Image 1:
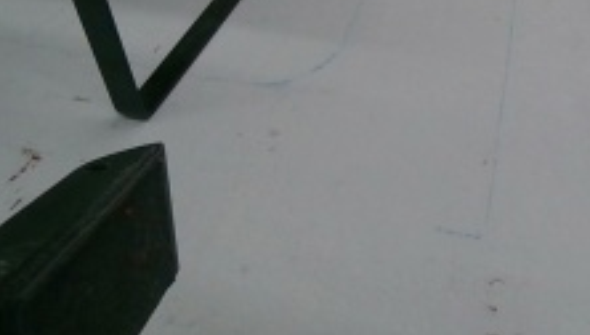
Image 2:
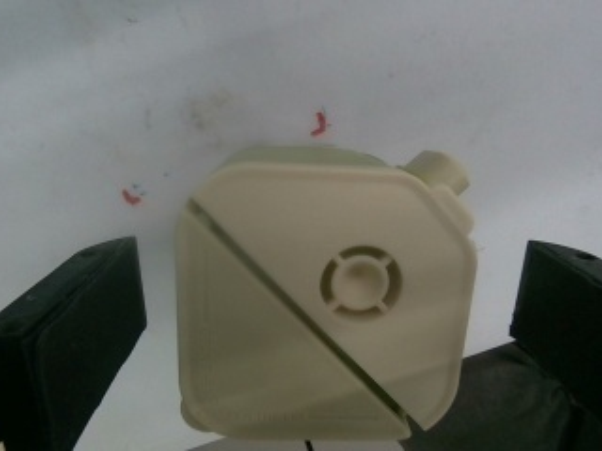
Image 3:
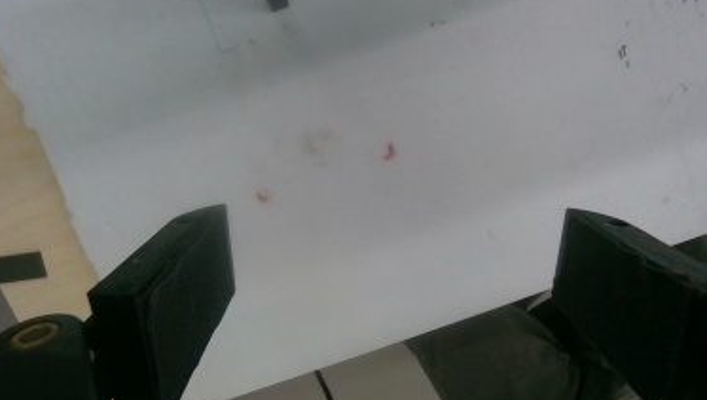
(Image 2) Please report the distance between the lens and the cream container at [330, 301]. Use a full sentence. In camera coordinates, the cream container at [330, 301] has a depth of 85 millimeters.
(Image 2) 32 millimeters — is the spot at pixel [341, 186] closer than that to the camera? No.
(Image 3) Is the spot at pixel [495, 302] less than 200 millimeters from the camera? No.
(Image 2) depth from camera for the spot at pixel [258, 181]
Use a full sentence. The spot at pixel [258, 181] is at a depth of 77 millimeters.
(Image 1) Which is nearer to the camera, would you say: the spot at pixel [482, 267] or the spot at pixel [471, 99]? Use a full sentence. Out of the spot at pixel [482, 267] and the spot at pixel [471, 99], closest to the camera is the spot at pixel [482, 267].
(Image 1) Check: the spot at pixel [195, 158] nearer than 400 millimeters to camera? Yes.
